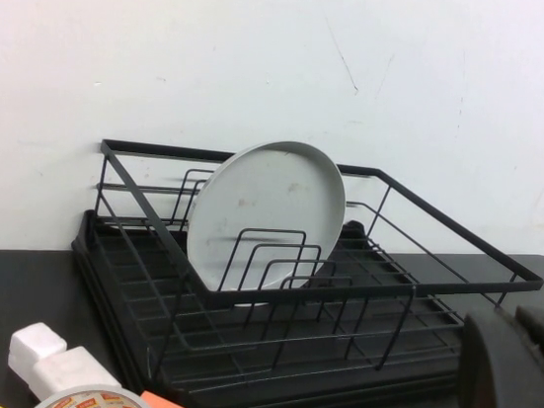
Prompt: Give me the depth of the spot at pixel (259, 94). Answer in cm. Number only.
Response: 71.3

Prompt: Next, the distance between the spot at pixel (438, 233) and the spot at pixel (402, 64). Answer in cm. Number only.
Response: 31.0

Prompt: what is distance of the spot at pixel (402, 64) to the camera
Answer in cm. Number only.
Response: 78.3

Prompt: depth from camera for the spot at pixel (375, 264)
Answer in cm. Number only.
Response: 87.3

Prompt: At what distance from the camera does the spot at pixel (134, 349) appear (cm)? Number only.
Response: 51.9

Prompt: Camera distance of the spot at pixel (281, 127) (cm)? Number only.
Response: 74.8

